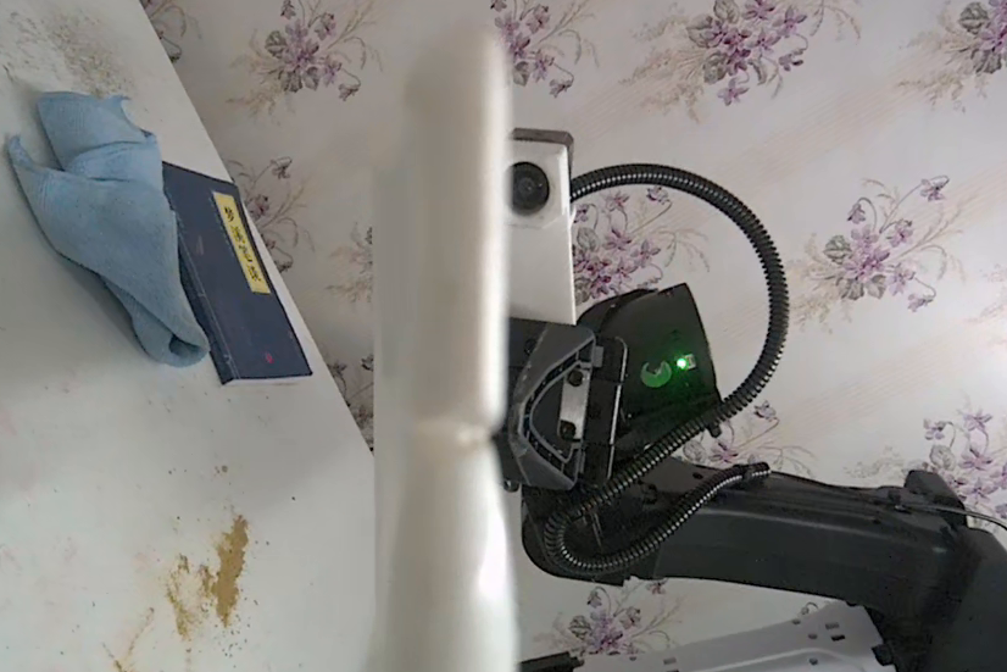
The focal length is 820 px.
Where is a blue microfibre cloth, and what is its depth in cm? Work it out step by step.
Pixel: (101, 210)
Edge pixels: (63, 255), (169, 206)
Size in the image = sqrt((169 - 63)^2 + (255 - 206)^2) = 117 px
Actual size: about 7.5 cm
Depth = focal length * actual size / size in the image = 820 * 7.5 / 117 = 52.6 cm
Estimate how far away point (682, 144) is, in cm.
80.1
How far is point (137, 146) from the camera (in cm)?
56.2
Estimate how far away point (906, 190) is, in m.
0.769
